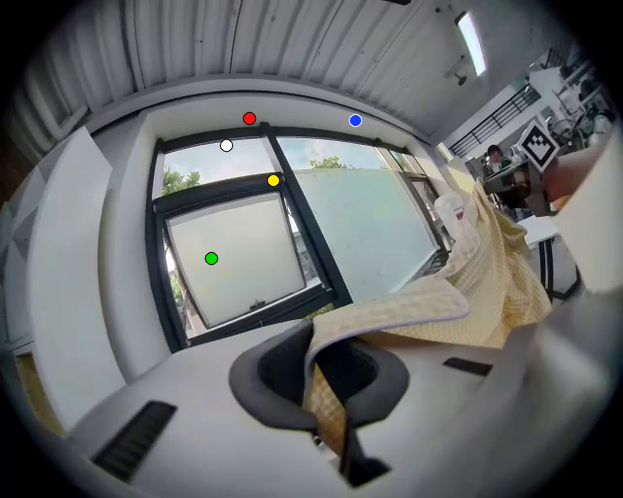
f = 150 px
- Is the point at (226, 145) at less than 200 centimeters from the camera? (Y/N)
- Y
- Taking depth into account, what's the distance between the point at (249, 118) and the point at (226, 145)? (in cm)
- 32.2 centimeters or so.
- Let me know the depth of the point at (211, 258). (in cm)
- The camera is 78.6 centimeters from the point at (211, 258).
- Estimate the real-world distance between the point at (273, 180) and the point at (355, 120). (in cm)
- Around 141.2 centimeters, point to point.
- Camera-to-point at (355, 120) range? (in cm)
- Looks like 137.8 centimeters.
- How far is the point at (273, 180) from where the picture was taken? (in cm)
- Depth: 90.9 centimeters.
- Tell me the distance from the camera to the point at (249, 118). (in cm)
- The depth is 96.1 centimeters.
